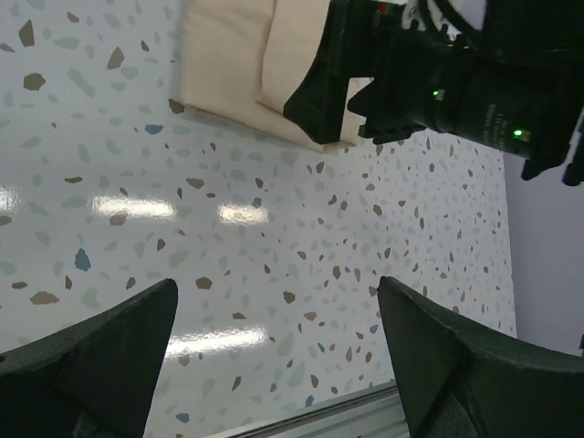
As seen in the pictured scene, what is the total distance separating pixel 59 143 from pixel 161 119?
0.335ft

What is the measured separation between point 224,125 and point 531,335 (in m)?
0.791

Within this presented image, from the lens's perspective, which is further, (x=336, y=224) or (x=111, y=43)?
(x=336, y=224)

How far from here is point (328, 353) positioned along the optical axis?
0.486 metres

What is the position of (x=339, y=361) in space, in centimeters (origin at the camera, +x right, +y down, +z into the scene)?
(5.9, 19.6, 49.6)

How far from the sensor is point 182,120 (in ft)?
1.319

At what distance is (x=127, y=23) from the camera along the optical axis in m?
0.378

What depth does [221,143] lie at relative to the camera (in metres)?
0.427

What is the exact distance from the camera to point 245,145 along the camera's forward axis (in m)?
0.444

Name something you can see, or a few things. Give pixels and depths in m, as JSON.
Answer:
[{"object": "table", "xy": [275, 319], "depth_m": 0.445}]

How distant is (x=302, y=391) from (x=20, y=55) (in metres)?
0.473

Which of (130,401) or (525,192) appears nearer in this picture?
(130,401)

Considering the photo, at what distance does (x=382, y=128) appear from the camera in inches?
10.91

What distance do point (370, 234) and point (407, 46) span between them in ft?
1.110

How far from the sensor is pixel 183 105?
1.328ft

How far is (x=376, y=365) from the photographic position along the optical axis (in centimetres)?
53.3

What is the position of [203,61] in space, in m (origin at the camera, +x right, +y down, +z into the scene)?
(-0.105, -0.179, 0.394)

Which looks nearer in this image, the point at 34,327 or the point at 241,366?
the point at 34,327
